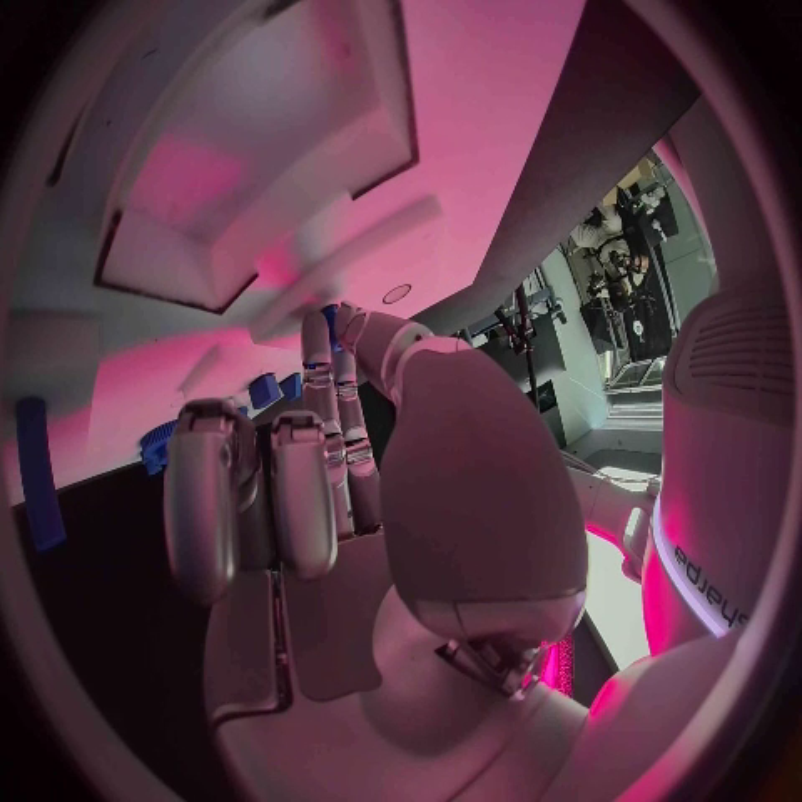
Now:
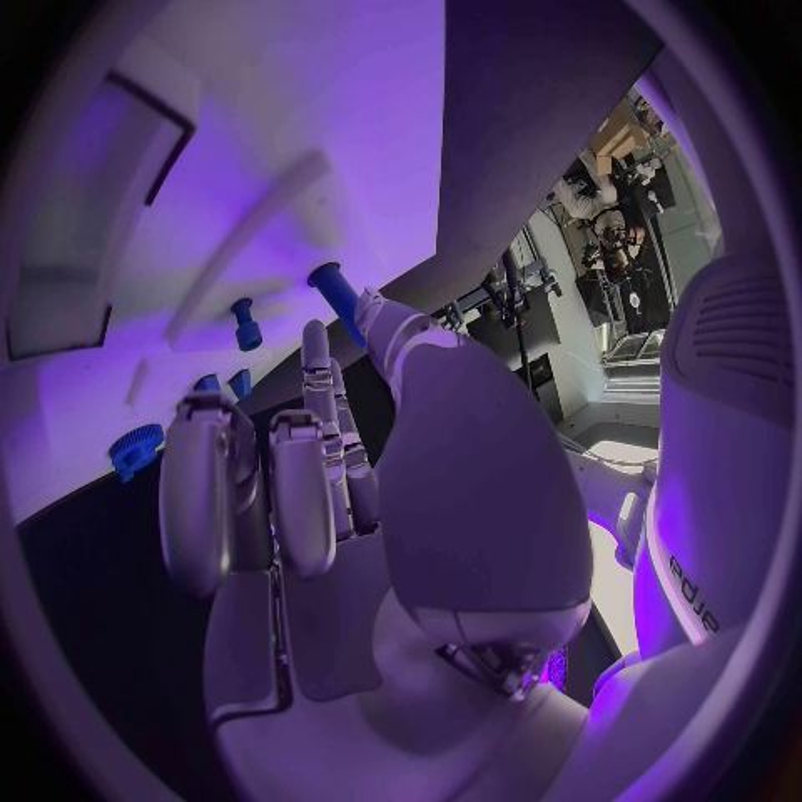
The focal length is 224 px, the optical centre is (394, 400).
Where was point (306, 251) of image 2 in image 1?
[396, 271]
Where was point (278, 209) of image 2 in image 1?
[395, 233]
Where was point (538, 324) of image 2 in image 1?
[544, 351]
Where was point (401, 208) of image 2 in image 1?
[465, 246]
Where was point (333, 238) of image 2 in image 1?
[417, 264]
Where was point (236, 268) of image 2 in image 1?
[345, 274]
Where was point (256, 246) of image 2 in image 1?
[367, 259]
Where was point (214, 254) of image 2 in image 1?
[330, 257]
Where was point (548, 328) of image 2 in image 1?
[554, 355]
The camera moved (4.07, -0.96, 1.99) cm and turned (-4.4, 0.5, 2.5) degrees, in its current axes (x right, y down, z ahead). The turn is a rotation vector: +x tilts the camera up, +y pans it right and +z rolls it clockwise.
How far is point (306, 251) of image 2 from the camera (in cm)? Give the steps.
Same point in image 1: (396, 271)
Lens distortion: too large to triangulate
Depth ~ 9.7 cm
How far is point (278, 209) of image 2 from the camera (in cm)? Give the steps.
Same point in image 1: (395, 233)
Lens distortion: too large to triangulate
Depth ~ 6.6 cm
